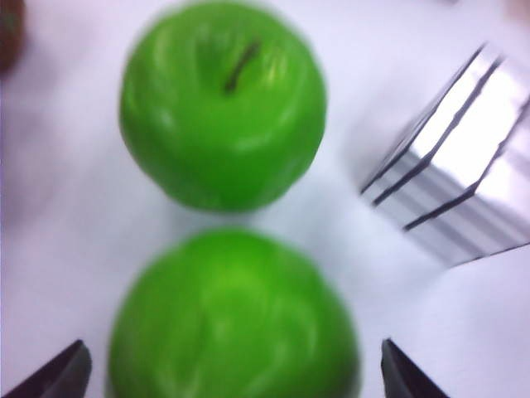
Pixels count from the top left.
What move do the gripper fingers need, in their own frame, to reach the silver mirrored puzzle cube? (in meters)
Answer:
Right: 0.074 m; up: 0.014 m; forward: 0.060 m
